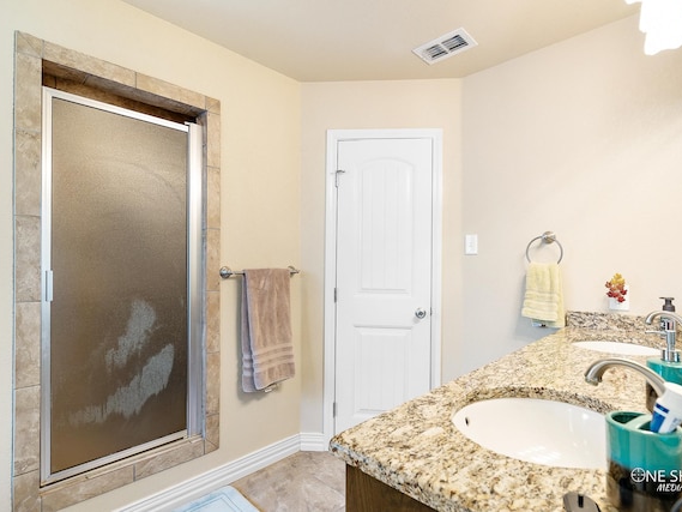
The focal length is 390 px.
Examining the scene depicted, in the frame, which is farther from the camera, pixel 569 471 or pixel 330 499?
pixel 330 499

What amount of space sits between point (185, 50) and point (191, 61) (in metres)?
0.05

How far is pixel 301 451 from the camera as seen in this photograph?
2.49 meters

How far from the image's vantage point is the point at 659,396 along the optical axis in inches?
20.0

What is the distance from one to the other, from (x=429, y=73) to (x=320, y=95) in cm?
69

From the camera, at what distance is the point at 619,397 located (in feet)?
2.97

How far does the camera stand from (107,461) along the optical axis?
173 cm

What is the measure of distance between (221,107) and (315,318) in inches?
53.7

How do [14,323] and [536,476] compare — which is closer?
[536,476]

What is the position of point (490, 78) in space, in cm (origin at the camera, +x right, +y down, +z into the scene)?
(87, -102, 224)

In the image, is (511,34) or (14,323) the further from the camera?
(511,34)

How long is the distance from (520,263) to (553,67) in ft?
3.37

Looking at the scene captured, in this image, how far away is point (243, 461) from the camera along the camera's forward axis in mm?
2190

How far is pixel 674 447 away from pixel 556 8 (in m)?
1.91

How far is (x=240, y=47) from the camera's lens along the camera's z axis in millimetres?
2088

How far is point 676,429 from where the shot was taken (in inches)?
18.5

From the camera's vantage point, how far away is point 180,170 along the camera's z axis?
1964mm

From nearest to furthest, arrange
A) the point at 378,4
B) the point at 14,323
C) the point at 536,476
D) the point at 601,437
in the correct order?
the point at 536,476 → the point at 601,437 → the point at 14,323 → the point at 378,4

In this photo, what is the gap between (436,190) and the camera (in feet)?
7.81

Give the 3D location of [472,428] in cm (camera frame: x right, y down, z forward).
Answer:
(30, 40, 90)

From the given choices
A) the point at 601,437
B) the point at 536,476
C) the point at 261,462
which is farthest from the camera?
the point at 261,462

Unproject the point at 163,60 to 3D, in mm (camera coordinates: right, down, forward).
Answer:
(-845, -931, 1860)

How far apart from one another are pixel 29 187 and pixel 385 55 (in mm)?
1776
